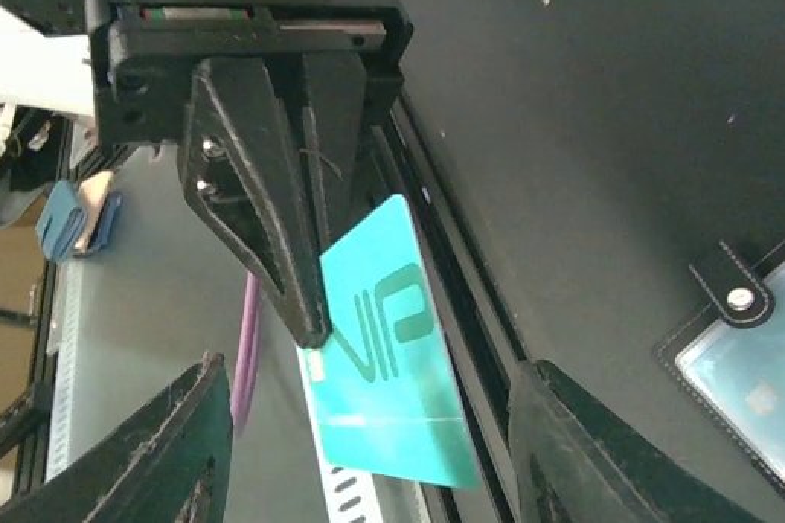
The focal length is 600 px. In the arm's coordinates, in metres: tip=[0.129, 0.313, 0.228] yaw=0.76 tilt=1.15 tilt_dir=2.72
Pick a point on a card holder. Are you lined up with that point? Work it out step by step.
Card holder: pixel (764, 380)
Spot straight below the gripper: (434, 408)
Offset right in the picture ≈ 0.026 m
Offset up in the picture ≈ 0.036 m
Picture right, in the arm's axes = (cos(yaw), sin(yaw)) = (cos(0.76), sin(0.76)) = (0.725, 0.689)
Picture up, in the arm's axes = (-sin(yaw), cos(yaw)) = (-0.689, 0.725)
Move = offset right × picture right + offset up × picture up = 0.026 × (0.725, 0.689) + 0.036 × (-0.689, 0.725) = (-0.006, 0.044) m
New position = tip + move = (0.129, 0.313) + (-0.006, 0.044) = (0.123, 0.357) m
Distance to move = √((-0.006)² + 0.044²) = 0.044 m
Lined up (within 0.02 m)? 0.044 ≥ 0.02, so no
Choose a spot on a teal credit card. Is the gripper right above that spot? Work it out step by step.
Teal credit card: pixel (381, 378)
Spot straight below the gripper: (434, 408)
Offset right in the picture ≈ -0.019 m
Offset up in the picture ≈ 0.009 m
Picture right, in the arm's axes = (cos(yaw), sin(yaw)) = (cos(0.76), sin(0.76)) = (0.725, 0.689)
Picture up, in the arm's axes = (-sin(yaw), cos(yaw)) = (-0.689, 0.725)
Move = offset right × picture right + offset up × picture up = -0.019 × (0.725, 0.689) + 0.009 × (-0.689, 0.725) = (-0.020, -0.007) m
New position = tip + move = (0.129, 0.313) + (-0.020, -0.007) = (0.109, 0.306) m
Distance to move = √((-0.020)² + (-0.007)²) = 0.021 m
Lined up (within 0.02 m)? 0.021 ≥ 0.02, so no
